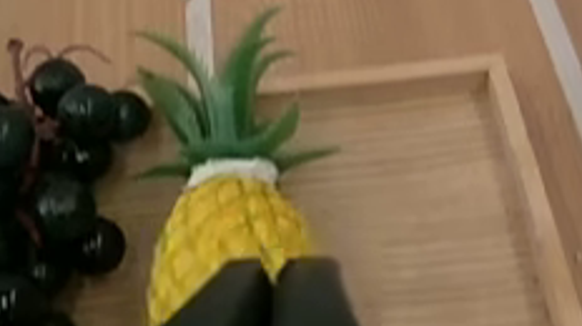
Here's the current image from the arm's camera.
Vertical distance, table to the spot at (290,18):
0.000 metres
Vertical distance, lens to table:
0.337 metres
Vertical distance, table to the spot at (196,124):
0.053 metres
